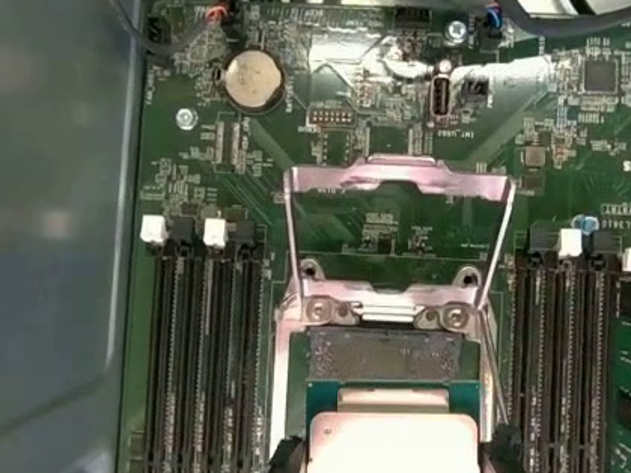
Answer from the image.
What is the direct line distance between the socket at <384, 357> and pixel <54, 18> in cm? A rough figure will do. 14
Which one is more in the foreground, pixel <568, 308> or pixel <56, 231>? pixel <56, 231>
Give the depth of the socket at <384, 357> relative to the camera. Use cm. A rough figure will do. 20
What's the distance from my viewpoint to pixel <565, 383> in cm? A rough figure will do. 20
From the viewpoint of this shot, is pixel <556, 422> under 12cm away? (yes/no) No.
